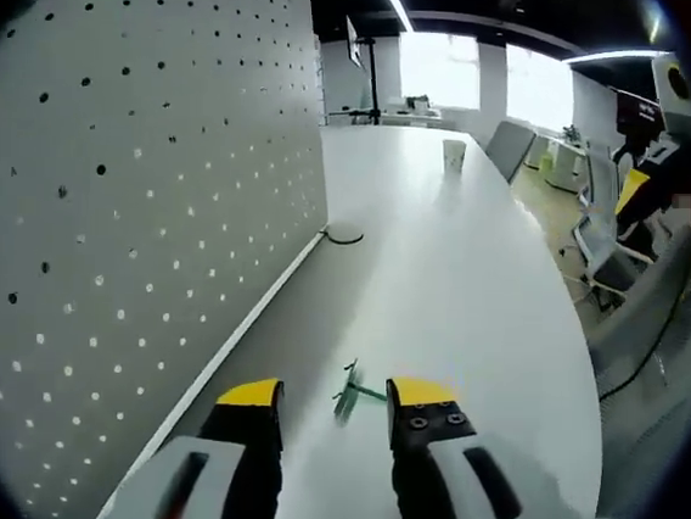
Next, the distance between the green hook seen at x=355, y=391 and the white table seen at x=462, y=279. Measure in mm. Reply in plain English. From the green hook seen at x=355, y=391 to the white table seen at x=462, y=279 it is 178 mm.
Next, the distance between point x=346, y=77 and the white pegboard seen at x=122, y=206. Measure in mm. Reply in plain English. From point x=346, y=77 to the white pegboard seen at x=122, y=206 it is 5695 mm.
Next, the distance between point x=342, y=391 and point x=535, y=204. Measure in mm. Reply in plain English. From point x=342, y=391 to point x=535, y=204 it is 3461 mm.
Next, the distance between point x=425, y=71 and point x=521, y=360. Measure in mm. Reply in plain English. From point x=425, y=71 to point x=521, y=360 it is 5879 mm.
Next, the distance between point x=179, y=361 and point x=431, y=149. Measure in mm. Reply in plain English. From point x=179, y=361 to point x=431, y=149 it is 998 mm.
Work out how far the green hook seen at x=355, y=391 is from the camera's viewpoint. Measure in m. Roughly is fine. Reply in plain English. The green hook seen at x=355, y=391 appears at a camera distance of 0.17 m.
